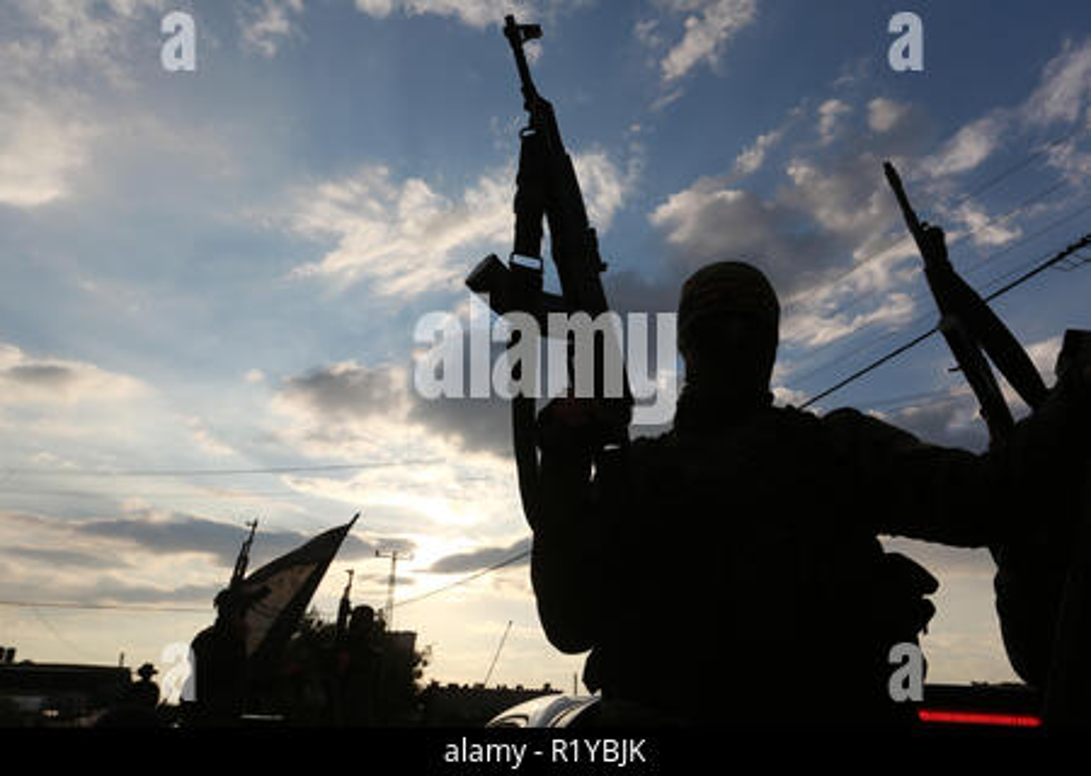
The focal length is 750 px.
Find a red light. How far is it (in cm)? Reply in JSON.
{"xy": [978, 719], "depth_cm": 181.8}
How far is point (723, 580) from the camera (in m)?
1.41
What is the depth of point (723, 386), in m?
1.64
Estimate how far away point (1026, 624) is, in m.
1.58
